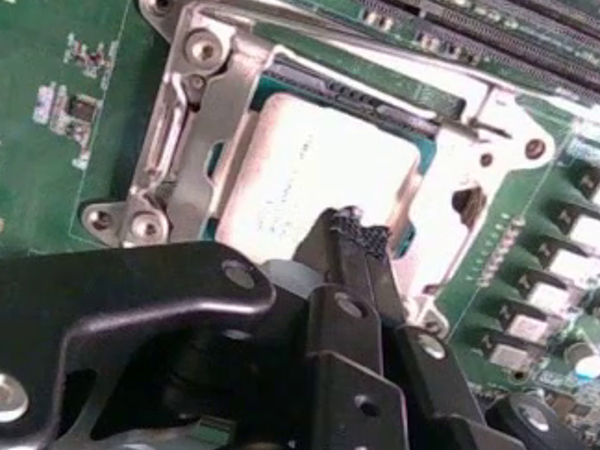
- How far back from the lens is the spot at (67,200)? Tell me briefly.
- 0.186 metres, roughly.
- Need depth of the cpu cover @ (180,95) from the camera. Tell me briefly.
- Depth: 0.170 metres.
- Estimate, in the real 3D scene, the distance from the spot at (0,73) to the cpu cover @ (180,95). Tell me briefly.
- Best guess: 0.043 metres.
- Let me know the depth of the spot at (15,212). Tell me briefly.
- 0.187 metres, roughly.
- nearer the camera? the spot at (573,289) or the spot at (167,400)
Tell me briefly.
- Going with the spot at (167,400).
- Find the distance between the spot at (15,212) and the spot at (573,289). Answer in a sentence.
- They're about 0.149 metres apart.
